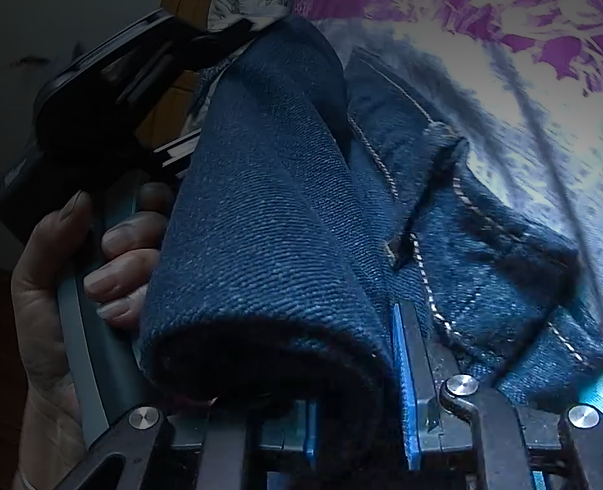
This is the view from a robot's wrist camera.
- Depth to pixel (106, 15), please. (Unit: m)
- 1.588 m
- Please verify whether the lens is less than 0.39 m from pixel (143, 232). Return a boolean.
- true
